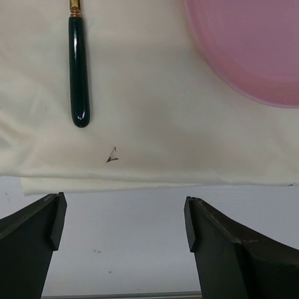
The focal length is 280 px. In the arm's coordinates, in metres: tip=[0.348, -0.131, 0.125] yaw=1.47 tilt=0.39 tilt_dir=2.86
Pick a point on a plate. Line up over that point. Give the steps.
Plate: pixel (282, 49)
Going straight down, the gripper lands at: (119, 132)
Offset right in the image: about 0.130 m
Offset up in the image: about 0.068 m
Image right, in the arm's axes = (cos(yaw), sin(yaw)) = (cos(1.47), sin(1.47)) = (0.101, 0.995)
Image up, in the arm's axes = (-sin(yaw), cos(yaw)) = (-0.995, 0.101)
Move = offset right * image right + offset up * image up = 0.130 * (0.101, 0.995) + 0.068 * (-0.995, 0.101) = (-0.055, 0.136) m
Goal = tip + move = (0.348, -0.131) + (-0.055, 0.136) = (0.293, 0.005) m
Length of the move = sqrt((-0.055)^2 + 0.136^2) = 0.147 m
Lined up before the move (within 0.02 m)? 0.147 >= 0.02, so no
